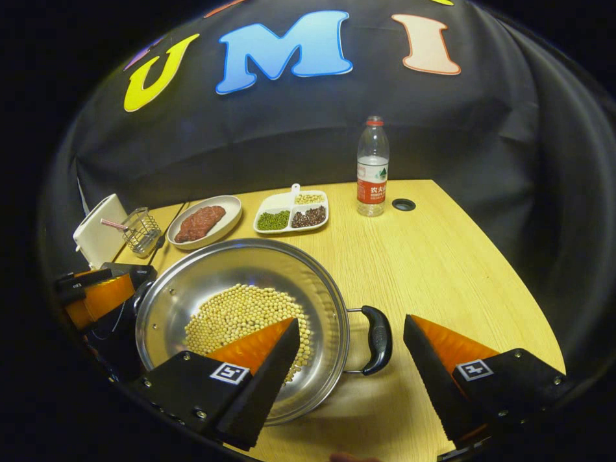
### I wonder if the pot at (243, 315) is further away from the camera than the wooden table at (425, 257). Reply YES or NO.
NO.

### Give an estimate of the distance between the spot at pixel (408, 207) and the pot at (243, 315). Report lengths in centimetres. Answer in a sentence.
The estimated distance from the pot at (243, 315) to the spot at pixel (408, 207) is 39.7 centimeters.

### I want the depth gap: how far behind the spot at pixel (304, 387) is the small dark cap at (404, 204)? Report lengths in centimetres. Answer in a sentence.
Measured from the camera, the small dark cap at (404, 204) sits behind the spot at pixel (304, 387) by 27.7 centimeters.

### I'm wondering how far the wooden table at (425, 257) is from the small dark cap at (404, 204). Report lengths in centimetres. Answer in a sentence.
The estimated distance from the wooden table at (425, 257) to the small dark cap at (404, 204) is 18.3 centimeters.

### please estimate depth for the spot at pixel (491, 301)
Report lengths in centimetres. Answer in a sentence.
The distance between the lens and the spot at pixel (491, 301) is 19.2 centimeters.

### which is nearer, the spot at pixel (432, 323) or the spot at pixel (321, 235)
Answer in a sentence.
Measured from the camera, the closer of the spot at pixel (432, 323) and the spot at pixel (321, 235) is the spot at pixel (432, 323).

### Which is farther from the spot the photo was taken from, the spot at pixel (280, 267) or the spot at pixel (408, 207)? Answer in a sentence.
Comparing the spot at pixel (280, 267) with the spot at pixel (408, 207), the object at greater depth is the spot at pixel (408, 207).

### i need the depth for the spot at pixel (319, 252)
Report lengths in centimetres. Answer in a sentence.
The depth at the spot at pixel (319, 252) is 34.9 centimeters.

